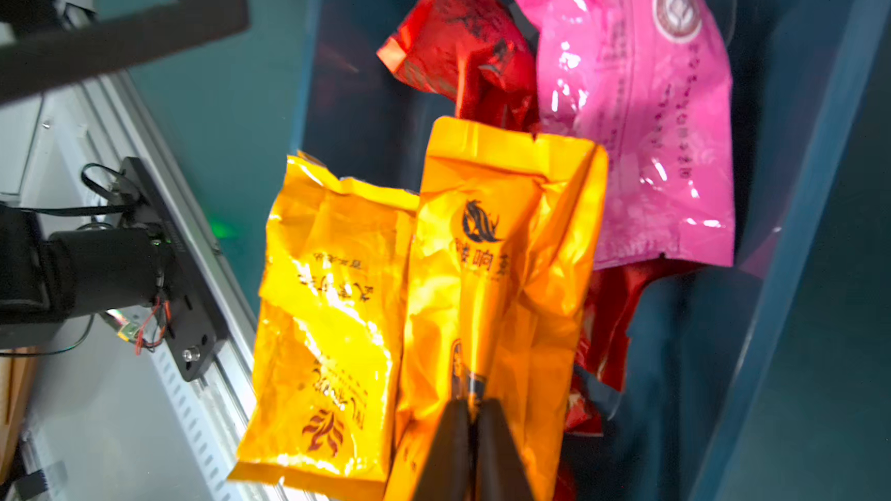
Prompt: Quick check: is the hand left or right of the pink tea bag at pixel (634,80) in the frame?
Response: Left.

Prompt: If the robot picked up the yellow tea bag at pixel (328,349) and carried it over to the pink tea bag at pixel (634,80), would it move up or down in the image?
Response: Up.

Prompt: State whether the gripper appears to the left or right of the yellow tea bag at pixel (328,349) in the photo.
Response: Right.

